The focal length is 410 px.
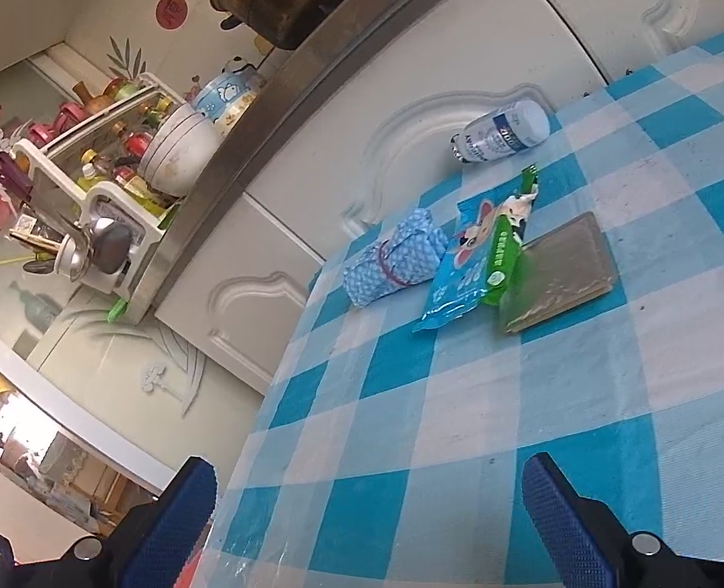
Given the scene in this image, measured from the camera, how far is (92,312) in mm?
748

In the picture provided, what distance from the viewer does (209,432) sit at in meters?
0.827

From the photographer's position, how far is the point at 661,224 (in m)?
0.163

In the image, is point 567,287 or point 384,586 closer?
point 384,586

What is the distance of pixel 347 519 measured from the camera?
7.39 inches

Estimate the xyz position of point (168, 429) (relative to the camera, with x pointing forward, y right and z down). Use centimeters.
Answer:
(76.8, -41.1, 27.3)

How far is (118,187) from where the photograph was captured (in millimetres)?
557

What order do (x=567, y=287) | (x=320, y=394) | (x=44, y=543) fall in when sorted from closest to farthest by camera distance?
(x=567, y=287), (x=320, y=394), (x=44, y=543)

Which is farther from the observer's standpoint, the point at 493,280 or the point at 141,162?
the point at 141,162

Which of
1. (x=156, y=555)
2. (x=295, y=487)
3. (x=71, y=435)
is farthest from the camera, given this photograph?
(x=71, y=435)

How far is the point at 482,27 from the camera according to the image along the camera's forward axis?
31.3cm

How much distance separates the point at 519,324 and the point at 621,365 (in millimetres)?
58

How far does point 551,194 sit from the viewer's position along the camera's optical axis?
0.255m

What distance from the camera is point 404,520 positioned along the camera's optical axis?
6.37 inches

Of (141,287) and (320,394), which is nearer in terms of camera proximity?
(320,394)

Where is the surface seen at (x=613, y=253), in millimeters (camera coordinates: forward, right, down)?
(178, 124, -24)

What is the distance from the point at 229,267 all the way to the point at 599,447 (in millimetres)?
579

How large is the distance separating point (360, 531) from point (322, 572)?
3.1 centimetres

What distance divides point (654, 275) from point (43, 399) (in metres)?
0.864

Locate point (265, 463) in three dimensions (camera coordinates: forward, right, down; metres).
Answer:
(0.293, -0.075, 0.129)

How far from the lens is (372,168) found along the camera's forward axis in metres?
0.449

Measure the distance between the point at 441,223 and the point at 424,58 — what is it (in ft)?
0.550

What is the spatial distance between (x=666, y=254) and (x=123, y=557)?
0.723 feet
